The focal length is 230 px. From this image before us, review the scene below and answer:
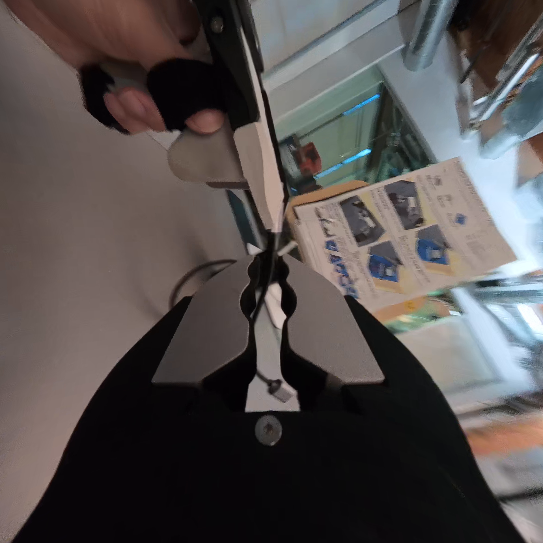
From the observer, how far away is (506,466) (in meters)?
3.448

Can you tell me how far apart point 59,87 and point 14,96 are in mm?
60

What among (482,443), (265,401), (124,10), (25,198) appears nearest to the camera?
(124,10)

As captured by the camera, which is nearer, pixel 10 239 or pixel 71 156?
pixel 10 239

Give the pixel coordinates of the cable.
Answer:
[265, 293]

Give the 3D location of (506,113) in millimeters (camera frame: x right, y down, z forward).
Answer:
(2031, -1366, 1970)

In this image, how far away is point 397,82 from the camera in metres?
2.763

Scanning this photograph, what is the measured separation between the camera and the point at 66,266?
0.165 m

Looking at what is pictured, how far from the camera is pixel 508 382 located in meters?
3.150

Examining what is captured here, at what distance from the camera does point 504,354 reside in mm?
3183

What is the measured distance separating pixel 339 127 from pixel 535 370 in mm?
4746

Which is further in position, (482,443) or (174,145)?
(482,443)

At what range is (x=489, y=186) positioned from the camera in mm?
2376

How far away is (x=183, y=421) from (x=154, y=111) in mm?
163

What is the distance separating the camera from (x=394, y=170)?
4459mm

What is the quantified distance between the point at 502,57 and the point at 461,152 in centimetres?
100.2

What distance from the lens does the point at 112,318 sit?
183 mm

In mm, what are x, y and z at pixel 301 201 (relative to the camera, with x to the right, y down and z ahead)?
(73, -171, 555)
